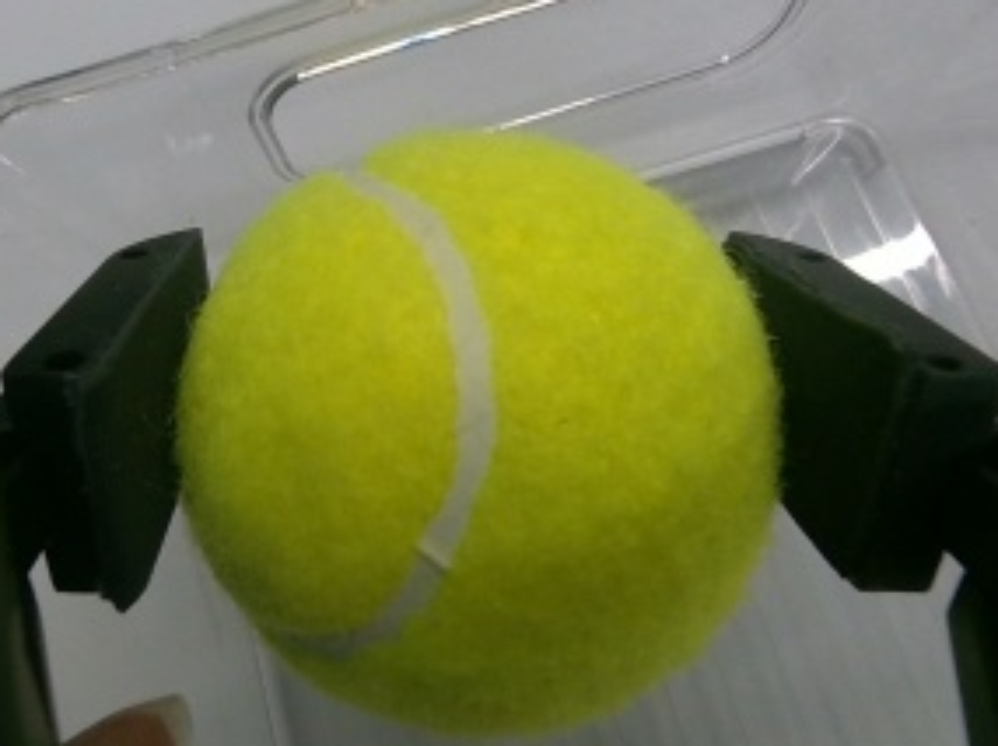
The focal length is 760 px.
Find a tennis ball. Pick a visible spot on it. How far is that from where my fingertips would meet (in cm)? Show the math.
Where the fingertips would meet: at (446, 317), depth ~ 10.8 cm
Tennis ball: at (477, 411), depth ~ 7.1 cm
Forward = object depth - fingertip depth = 7.1 - 10.8 = -3.7 cm
Right of the fingertips ~ 0.1 cm
Down from the fingertips ~ 1.0 cm
Straight-line distance = sqrt(forward**2 + right**2 + down**2) = sqrt((-3.7)**2 + 0.1**2 + 1.0**2) = 3.8 cm
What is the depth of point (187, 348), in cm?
9.6
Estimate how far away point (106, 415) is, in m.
0.077
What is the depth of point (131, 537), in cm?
8.3
